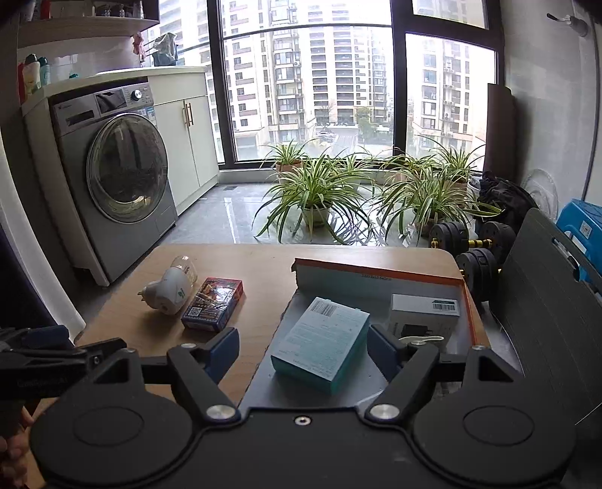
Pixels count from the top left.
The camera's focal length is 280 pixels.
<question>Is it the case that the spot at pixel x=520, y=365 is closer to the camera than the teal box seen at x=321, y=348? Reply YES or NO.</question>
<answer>NO</answer>
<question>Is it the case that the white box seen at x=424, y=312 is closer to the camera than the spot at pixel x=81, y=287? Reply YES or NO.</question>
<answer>YES</answer>
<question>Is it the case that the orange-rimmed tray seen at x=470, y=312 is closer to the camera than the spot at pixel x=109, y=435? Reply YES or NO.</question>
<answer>NO</answer>
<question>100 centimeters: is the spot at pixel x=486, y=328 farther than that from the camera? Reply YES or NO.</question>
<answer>NO</answer>
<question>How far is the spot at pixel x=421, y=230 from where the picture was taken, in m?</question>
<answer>It's about 1.052 meters away.</answer>
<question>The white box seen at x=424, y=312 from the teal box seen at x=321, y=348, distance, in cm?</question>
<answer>~11.2 centimeters</answer>
